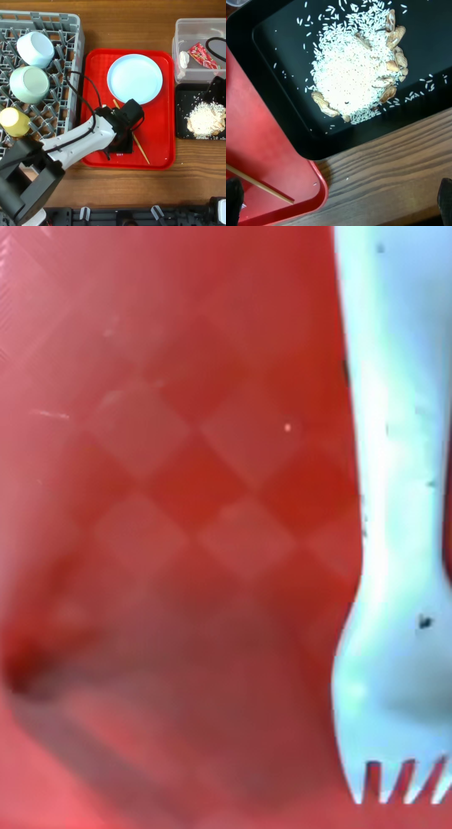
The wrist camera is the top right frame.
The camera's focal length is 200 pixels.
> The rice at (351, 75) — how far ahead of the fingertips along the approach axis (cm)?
16.7 cm
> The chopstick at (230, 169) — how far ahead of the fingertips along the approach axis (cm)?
18.0 cm
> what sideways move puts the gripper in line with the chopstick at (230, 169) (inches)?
left by 6.9 in
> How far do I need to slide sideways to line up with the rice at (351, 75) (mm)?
right by 13 mm
